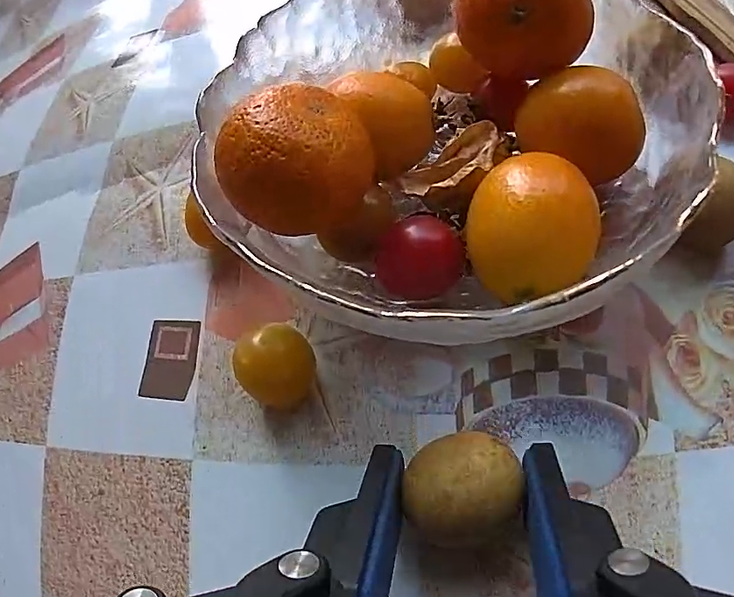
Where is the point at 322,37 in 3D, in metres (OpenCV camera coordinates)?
(-0.016, -0.080, 0.153)

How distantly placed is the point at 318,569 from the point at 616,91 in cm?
12.6

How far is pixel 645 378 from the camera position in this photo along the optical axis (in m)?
0.124

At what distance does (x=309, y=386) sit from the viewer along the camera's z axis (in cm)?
13.9

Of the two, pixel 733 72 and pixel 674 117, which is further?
pixel 733 72

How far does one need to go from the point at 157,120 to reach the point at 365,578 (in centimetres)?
19.8

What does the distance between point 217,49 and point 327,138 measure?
5.78 inches

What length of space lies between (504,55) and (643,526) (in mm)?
127

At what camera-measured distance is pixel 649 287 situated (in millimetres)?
133

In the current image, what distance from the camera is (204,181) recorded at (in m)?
0.116

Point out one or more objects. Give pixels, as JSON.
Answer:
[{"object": "glass bowl", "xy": [297, 18]}]

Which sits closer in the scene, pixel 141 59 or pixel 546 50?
pixel 546 50

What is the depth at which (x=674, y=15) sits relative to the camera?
0.166 m

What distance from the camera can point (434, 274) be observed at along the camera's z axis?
0.129 meters

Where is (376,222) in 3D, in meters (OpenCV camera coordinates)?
(0.002, -0.019, 0.136)

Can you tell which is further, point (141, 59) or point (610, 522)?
point (141, 59)

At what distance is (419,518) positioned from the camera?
108mm

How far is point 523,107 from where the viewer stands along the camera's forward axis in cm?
13.2
